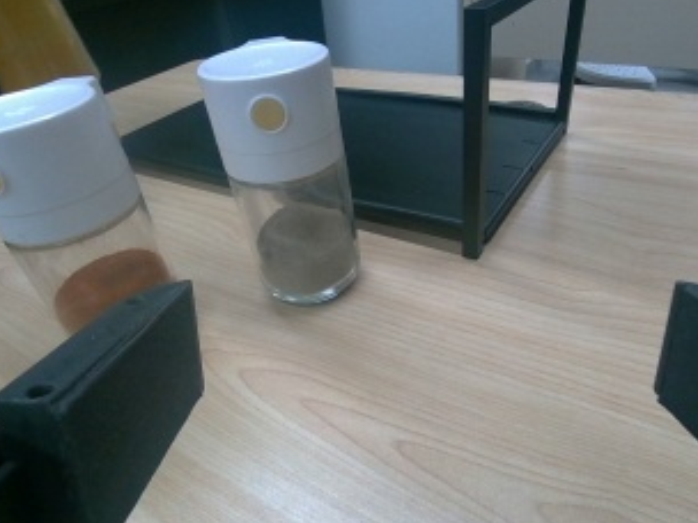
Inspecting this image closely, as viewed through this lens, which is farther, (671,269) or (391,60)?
(391,60)

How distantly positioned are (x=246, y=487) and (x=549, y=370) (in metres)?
0.15

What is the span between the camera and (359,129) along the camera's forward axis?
19.00 inches

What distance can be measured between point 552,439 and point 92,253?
21.1cm

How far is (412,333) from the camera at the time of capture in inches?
10.37

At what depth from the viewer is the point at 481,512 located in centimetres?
18.4

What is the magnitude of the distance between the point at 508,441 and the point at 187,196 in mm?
341

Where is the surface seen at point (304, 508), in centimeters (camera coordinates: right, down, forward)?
(-1.7, 9.7, 19.6)

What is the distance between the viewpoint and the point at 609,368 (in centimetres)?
23.1

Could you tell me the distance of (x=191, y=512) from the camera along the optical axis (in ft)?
0.65

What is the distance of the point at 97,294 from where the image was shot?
23.0 cm

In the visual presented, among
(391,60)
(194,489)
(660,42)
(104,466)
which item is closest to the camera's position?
(104,466)

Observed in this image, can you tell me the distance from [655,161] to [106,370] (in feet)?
1.46

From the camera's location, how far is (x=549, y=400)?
0.726 feet

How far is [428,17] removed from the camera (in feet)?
5.54

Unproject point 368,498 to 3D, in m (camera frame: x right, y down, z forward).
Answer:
(0.008, 0.092, 0.192)

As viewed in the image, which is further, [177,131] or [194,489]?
[177,131]

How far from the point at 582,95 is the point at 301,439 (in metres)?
0.50

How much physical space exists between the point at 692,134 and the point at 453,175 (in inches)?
9.38

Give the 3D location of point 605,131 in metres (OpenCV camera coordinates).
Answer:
(0.239, -0.121, 0.449)

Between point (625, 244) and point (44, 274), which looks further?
point (625, 244)

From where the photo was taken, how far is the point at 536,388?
0.745 feet

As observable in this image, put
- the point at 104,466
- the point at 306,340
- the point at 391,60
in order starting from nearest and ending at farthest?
the point at 104,466
the point at 306,340
the point at 391,60
